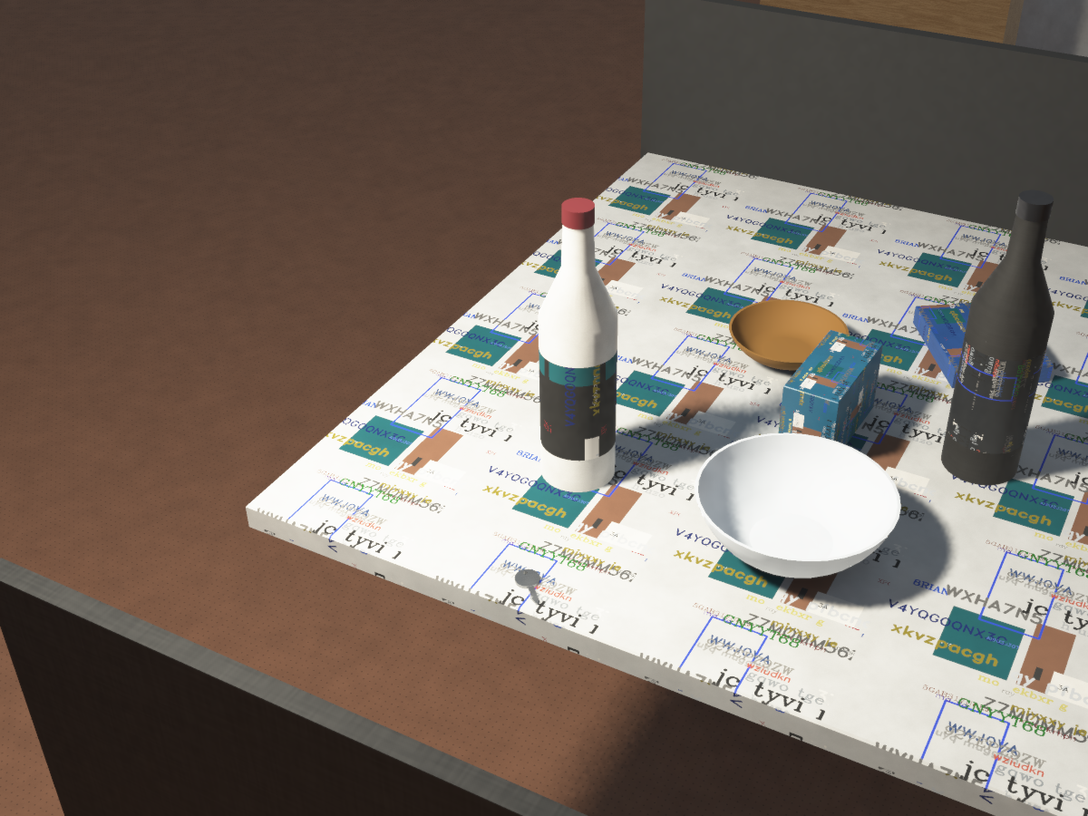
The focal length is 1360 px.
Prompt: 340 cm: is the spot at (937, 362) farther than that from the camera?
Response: No

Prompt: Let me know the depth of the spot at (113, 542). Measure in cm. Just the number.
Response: 268

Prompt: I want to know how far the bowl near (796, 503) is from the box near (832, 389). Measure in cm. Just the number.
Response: 12

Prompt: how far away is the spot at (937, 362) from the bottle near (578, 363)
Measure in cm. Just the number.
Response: 50

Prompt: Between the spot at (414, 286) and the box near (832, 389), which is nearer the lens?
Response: box near (832, 389)

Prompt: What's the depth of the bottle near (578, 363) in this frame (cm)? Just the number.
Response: 127

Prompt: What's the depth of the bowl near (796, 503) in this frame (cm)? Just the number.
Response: 133

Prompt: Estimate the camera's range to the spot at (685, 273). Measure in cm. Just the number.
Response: 172

